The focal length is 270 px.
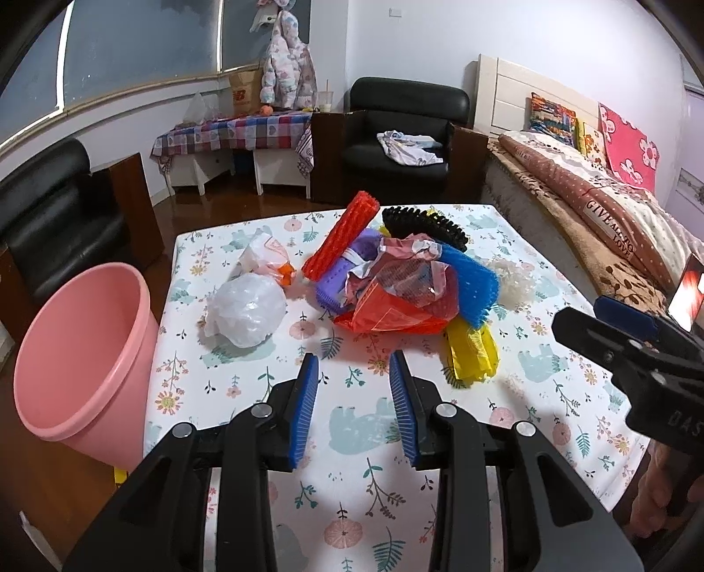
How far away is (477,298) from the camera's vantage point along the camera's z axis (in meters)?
0.191

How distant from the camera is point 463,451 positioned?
0.192ft

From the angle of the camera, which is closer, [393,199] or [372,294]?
[372,294]

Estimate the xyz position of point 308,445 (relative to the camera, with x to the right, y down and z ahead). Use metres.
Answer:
(-0.030, 0.103, 0.157)

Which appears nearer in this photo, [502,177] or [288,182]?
[502,177]

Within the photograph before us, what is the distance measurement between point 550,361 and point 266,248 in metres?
0.299

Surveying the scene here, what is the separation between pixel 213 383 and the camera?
0.607 ft

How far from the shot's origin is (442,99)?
1.374 metres

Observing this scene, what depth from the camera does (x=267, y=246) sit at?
25.3cm

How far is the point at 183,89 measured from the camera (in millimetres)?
1380

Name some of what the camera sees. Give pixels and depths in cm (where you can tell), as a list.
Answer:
- checked cloth [232, 131]: 132.2 cm
- bed [606, 193]
- desk [549, 396]: 17.8 cm

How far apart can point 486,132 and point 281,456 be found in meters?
2.000

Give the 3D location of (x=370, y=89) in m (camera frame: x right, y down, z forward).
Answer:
(0.114, -1.344, 1.454)

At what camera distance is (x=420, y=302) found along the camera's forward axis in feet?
0.633

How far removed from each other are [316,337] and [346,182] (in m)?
1.306

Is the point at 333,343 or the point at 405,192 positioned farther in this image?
the point at 405,192

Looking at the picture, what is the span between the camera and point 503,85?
1.202 metres

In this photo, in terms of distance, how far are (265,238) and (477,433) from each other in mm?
247
